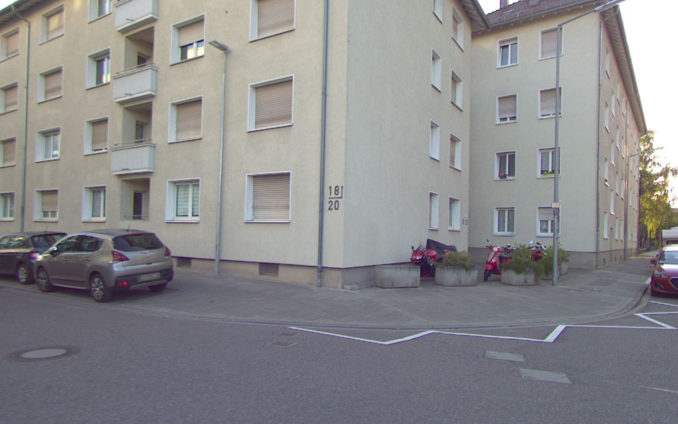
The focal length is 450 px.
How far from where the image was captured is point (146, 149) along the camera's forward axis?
16.3 m

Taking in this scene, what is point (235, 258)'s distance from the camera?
14175 mm

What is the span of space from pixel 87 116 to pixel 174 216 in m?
7.43

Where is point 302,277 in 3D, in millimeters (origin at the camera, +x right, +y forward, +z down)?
(-1047, 12693, 1797)

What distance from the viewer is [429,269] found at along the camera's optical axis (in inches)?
580

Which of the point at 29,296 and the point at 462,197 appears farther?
the point at 462,197

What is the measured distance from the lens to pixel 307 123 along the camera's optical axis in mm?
12818

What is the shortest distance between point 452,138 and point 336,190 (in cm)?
1139

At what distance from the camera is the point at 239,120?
1418 cm

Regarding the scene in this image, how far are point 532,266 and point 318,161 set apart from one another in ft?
25.7

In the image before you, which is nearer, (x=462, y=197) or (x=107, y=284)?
(x=107, y=284)

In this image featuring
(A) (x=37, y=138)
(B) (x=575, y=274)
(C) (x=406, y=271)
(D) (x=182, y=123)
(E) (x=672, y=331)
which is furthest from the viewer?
(A) (x=37, y=138)

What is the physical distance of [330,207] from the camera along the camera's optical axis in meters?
12.2

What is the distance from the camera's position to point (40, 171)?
2071 cm

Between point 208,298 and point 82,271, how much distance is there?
3.21m

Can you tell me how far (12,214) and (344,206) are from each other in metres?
19.5

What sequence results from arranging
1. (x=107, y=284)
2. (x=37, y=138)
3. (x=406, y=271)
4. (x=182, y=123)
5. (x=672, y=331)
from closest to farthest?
1. (x=672, y=331)
2. (x=107, y=284)
3. (x=406, y=271)
4. (x=182, y=123)
5. (x=37, y=138)

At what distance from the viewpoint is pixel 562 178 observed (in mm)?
24221

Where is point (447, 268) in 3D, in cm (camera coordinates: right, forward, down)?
(325, 1352, 165)

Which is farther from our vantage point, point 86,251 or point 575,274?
point 575,274

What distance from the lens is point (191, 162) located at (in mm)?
15203

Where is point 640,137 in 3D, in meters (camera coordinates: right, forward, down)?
(40.18, 61.23, -9.43)

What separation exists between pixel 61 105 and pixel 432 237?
17.3 m
